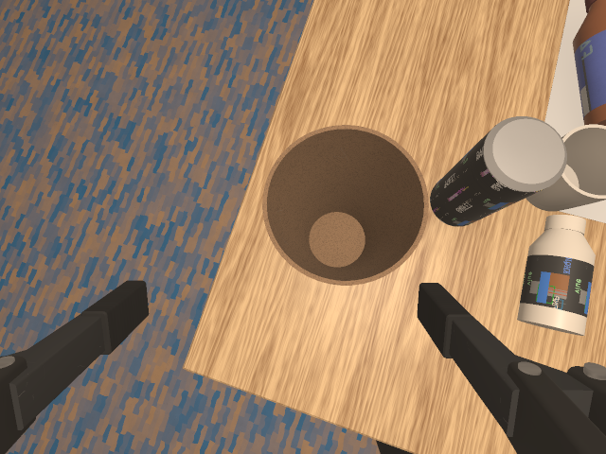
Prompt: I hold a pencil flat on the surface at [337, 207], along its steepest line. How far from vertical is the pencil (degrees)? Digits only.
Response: 8

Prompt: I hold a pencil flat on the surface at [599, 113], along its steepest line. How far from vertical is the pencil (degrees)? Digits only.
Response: 17

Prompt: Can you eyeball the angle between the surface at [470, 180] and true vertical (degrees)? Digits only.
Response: 0

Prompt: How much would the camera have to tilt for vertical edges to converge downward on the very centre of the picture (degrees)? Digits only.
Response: 11

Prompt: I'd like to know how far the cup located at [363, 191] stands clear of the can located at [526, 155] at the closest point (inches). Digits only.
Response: 2

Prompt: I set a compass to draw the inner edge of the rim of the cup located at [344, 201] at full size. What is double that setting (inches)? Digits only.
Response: 4

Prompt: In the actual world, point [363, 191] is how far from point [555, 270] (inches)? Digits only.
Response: 7

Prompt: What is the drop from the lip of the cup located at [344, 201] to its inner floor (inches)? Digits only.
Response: 6

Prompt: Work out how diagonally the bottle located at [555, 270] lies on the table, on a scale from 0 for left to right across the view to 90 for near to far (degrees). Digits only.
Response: 75

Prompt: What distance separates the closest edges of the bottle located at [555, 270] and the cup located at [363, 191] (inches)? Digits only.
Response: 5

